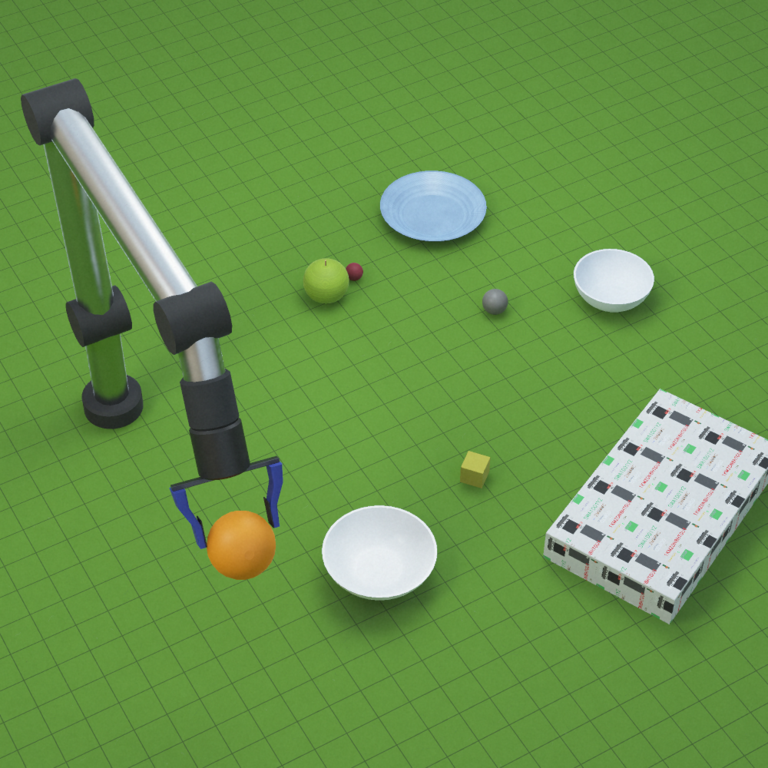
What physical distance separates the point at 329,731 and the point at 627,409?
0.689m

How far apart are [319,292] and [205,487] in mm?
385

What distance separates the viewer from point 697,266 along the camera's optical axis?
272.8 cm

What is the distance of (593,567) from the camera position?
2.279 meters

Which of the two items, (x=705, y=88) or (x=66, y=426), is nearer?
(x=66, y=426)

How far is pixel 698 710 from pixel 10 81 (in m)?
1.666

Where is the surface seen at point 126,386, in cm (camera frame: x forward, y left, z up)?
(247.0, 37.0, -0.4)

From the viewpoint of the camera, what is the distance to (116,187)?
2.067 metres

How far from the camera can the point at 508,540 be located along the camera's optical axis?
7.720 ft

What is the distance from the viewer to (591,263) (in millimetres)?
2688

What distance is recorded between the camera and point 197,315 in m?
1.974

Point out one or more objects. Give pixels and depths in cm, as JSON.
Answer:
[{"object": "plate", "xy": [433, 206], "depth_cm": 281.6}, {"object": "cube", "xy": [475, 469], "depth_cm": 239.6}]

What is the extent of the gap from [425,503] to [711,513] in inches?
15.40

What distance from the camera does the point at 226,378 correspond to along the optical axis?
79.22 inches

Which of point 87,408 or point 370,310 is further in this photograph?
point 370,310

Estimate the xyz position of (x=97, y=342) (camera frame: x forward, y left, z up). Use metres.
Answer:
(2.376, 0.395, 0.058)

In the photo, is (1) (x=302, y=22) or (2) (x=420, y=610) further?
(1) (x=302, y=22)

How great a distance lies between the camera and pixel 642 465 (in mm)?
2374
